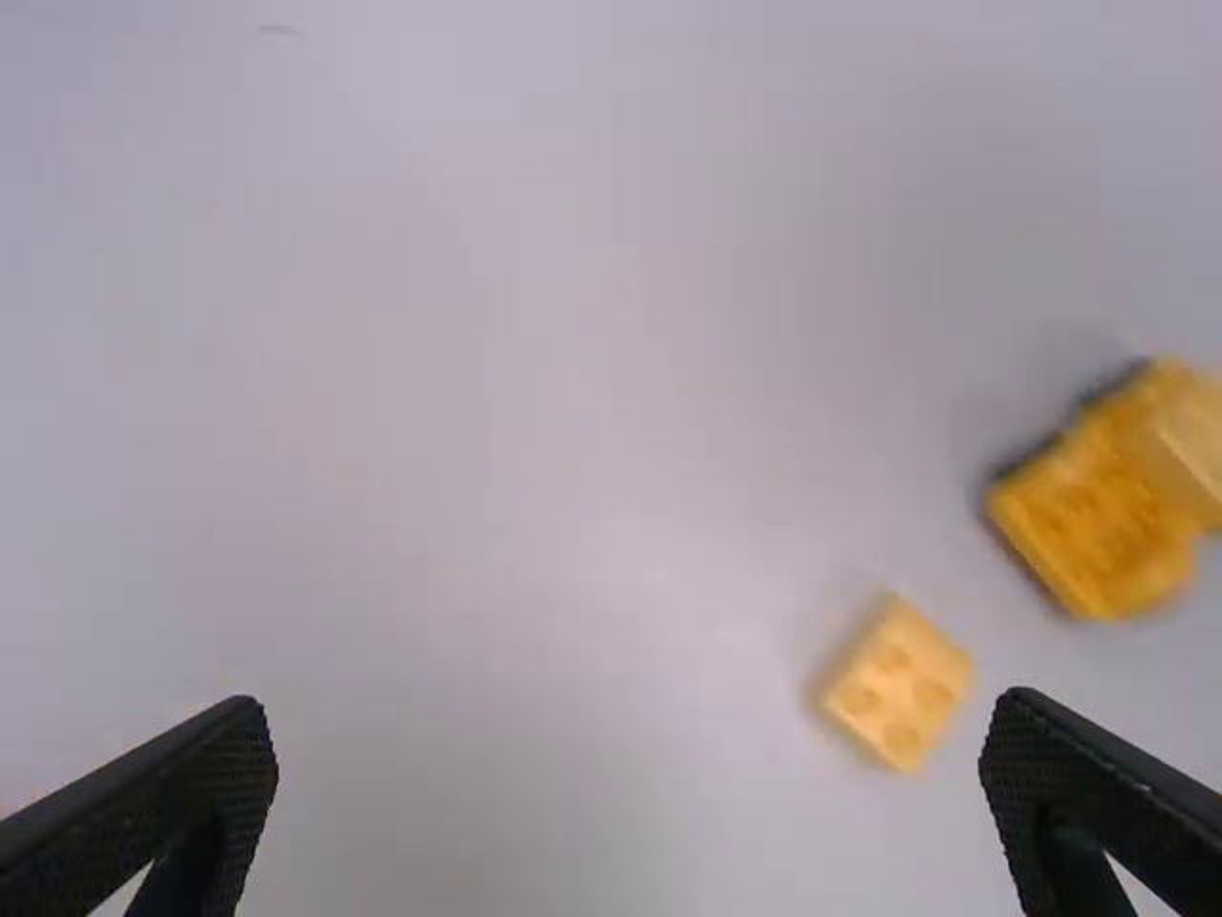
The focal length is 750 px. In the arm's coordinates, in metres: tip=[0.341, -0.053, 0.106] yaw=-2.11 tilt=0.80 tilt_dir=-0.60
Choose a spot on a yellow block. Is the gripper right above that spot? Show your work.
Yellow block: at (902, 686)
Spot straight below the gripper: (603, 735)
Gap right in the picture ≈ 0.089 m
Gap up in the picture ≈ 0.013 m
Picture right, in the arm's axes = (cos(yaw), sin(yaw)) = (cos(-2.11), sin(-2.11)) = (-0.513, -0.858)
Picture up, in the arm's axes = (-sin(yaw), cos(yaw)) = (0.858, -0.513)
Move = gap right × picture right + gap up × picture up = 0.089 × (-0.513, -0.858) + 0.013 × (0.858, -0.513) = (-0.035, -0.083) m
New position = tip + move = (0.341, -0.053) + (-0.035, -0.083) = (0.306, -0.136) m
Length of the move = √((-0.035)² + (-0.083)²) = 0.090 m
Lined up (within 0.02 m)? 0.090 ≥ 0.02, so no
